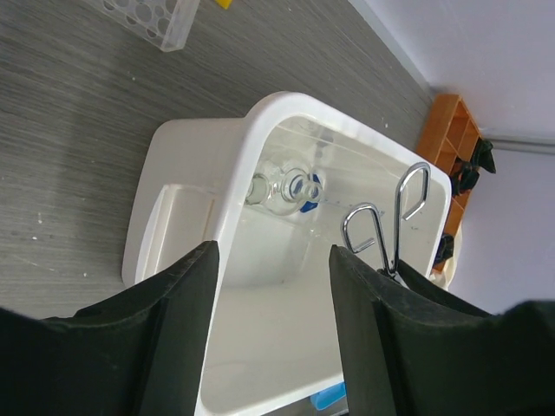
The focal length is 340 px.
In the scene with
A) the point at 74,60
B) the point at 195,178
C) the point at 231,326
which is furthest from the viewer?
the point at 231,326

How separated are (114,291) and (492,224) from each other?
2.892 feet

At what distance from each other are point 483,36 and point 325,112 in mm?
435

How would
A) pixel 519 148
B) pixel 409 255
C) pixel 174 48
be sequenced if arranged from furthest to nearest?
pixel 519 148, pixel 409 255, pixel 174 48

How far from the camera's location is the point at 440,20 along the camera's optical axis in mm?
495

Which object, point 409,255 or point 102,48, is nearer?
point 102,48

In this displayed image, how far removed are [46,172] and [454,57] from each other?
619 millimetres

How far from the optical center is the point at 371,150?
284 millimetres

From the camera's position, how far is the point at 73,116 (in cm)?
27.9

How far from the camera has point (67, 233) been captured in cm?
29.8

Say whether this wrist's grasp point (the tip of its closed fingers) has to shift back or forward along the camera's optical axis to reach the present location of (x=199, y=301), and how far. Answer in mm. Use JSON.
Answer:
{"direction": "back", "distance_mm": 34}

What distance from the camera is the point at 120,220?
327mm

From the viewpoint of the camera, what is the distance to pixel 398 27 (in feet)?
1.76

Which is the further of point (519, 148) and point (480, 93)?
point (519, 148)

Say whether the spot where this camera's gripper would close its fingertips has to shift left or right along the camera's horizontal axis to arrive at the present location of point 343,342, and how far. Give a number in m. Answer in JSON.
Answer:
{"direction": "right", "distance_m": 0.025}

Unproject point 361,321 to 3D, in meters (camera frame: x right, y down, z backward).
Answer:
(0.023, 0.031, -0.095)

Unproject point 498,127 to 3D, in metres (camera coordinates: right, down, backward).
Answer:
(0.530, -0.197, -0.807)

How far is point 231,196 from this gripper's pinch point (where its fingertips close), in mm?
52

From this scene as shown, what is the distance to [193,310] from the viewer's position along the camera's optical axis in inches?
4.27

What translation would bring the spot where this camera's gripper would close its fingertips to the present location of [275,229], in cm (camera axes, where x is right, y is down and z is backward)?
(-0.1, 1.0, -32.5)

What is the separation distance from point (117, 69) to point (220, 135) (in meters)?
0.14

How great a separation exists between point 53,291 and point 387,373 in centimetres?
32.3

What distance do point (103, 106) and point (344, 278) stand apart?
27.2cm

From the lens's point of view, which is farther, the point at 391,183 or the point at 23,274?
the point at 391,183

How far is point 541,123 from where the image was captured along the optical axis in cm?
71.7

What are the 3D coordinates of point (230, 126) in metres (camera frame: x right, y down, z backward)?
(-0.033, -0.059, -0.239)

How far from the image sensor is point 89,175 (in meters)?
0.30
